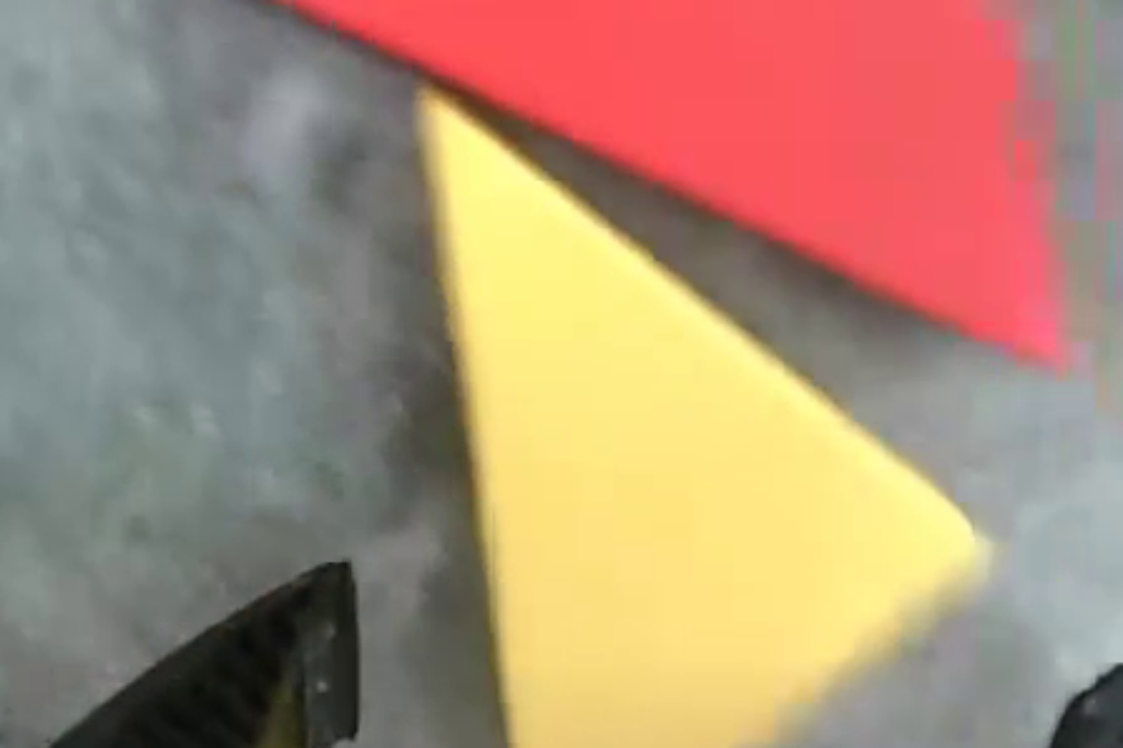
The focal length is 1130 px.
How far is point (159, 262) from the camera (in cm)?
12.0
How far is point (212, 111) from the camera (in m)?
0.114
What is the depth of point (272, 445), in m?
0.128
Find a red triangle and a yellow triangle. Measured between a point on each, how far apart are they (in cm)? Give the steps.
Red triangle: pixel (664, 23), depth: about 10.6 cm
Yellow triangle: pixel (664, 525), depth: about 11.8 cm
Offset across the image: about 4.8 cm
Depth offset = 11.8 - 10.6 = 1.2 cm
Straight-line distance = sqrt(offset across the image^2 + depth offset^2) = sqrt(4.8^2 + 1.2^2) = 4.9 cm
